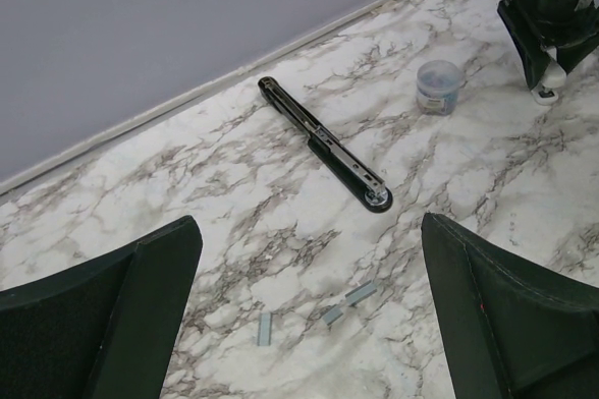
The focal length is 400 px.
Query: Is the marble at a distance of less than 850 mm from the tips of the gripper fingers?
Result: yep
